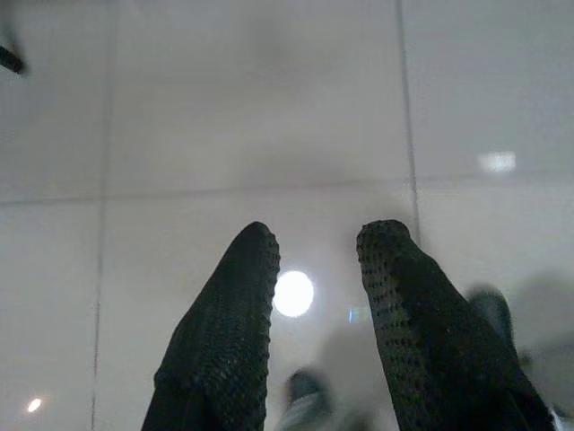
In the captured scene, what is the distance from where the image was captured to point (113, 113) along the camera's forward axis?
0.78 meters

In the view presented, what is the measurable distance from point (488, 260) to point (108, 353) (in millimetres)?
669

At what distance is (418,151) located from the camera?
24.46 inches

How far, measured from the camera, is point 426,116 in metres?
0.63

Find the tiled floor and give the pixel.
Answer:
(270, 118)

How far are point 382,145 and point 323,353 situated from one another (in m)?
0.36

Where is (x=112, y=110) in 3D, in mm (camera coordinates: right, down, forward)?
(-384, -233, 780)

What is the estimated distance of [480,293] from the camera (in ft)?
1.90

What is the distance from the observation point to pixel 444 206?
1.986ft

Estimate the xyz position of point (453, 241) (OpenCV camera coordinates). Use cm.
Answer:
(27.0, 3.9, 59.7)

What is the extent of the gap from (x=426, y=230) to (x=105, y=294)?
0.58m

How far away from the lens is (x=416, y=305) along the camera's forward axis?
0.216 feet

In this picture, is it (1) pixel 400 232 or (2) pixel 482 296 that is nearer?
(1) pixel 400 232

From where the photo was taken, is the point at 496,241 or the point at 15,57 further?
the point at 15,57

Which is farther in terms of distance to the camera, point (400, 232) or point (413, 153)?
point (413, 153)

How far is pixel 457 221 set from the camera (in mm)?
600

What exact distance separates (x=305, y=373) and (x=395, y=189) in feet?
1.10

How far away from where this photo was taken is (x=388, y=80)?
644 millimetres
